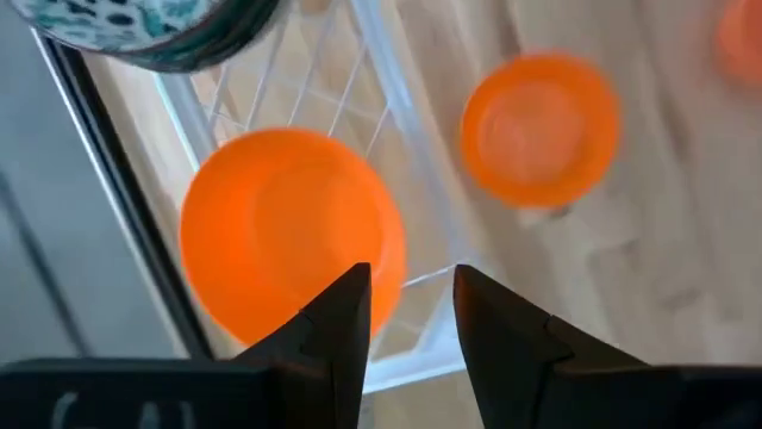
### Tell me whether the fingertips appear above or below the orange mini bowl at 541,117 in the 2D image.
below

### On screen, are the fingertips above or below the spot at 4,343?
above

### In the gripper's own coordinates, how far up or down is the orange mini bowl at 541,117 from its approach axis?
up by 2.3 centimeters

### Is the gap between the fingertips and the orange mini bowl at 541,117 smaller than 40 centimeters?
yep

